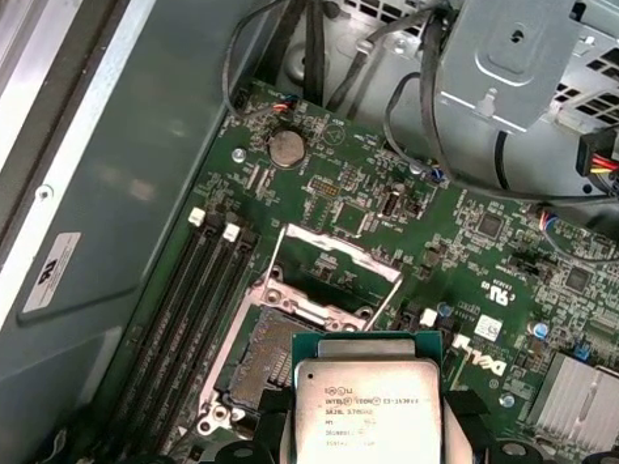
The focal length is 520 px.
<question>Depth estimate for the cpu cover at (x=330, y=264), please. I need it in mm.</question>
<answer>293 millimetres from the camera.</answer>
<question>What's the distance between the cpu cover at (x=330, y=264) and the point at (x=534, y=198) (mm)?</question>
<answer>roughly 119 millimetres</answer>
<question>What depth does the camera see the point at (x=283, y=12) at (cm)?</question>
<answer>I'd say 30.8 centimetres.</answer>
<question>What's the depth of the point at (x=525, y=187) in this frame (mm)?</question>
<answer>Somewhere near 300 millimetres.</answer>
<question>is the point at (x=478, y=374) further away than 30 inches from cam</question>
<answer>no</answer>
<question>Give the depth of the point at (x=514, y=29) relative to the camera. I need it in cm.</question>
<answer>Approximately 20.7 centimetres.</answer>
